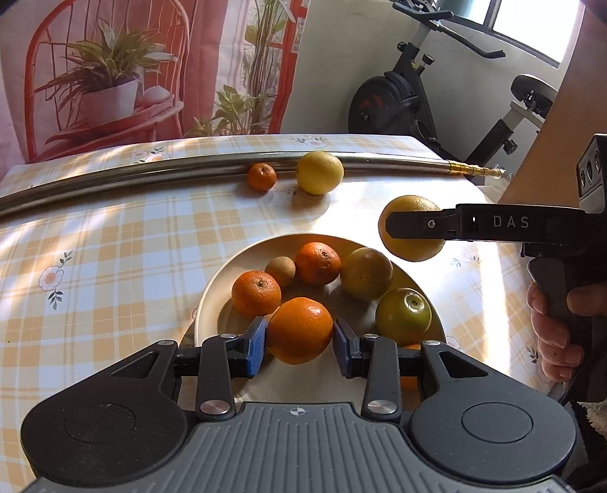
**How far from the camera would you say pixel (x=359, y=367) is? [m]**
The distance between the lens and pixel (x=359, y=367) is 0.099 meters.

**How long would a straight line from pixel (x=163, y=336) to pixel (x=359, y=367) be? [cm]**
Pixel (x=359, y=367) lies at a distance from pixel (x=163, y=336) of about 15.6 centimeters.

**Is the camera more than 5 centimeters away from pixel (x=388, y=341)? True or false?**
True

